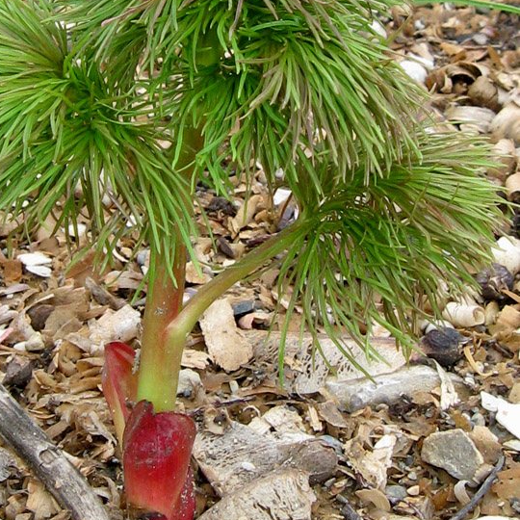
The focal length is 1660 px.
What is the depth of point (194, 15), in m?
0.341
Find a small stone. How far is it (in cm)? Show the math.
Location: (454, 455)
Opposite edges: (426, 437), (481, 471)
Apparent span = sqrt((481 - 426)^2 + (471 - 437)^2) = 65 px
Actual span ≈ 1.7 cm
Depth = focal length * actual span / apparent span = 1660 * 1.7 / 65 = 43.4 cm
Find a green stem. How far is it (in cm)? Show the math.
Location: (171, 277)
Opposite edges: (154, 407), (206, 38)
Apparent span = sqrt((206 - 154)^2 + (407 - 38)^2) = 373 px
Actual span ≈ 8.6 cm
Depth = focal length * actual span / apparent span = 1660 * 8.6 / 373 = 38.3 cm
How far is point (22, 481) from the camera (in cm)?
41.9
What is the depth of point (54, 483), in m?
0.394
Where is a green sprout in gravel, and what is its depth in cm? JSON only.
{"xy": [205, 109], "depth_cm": 34.4}
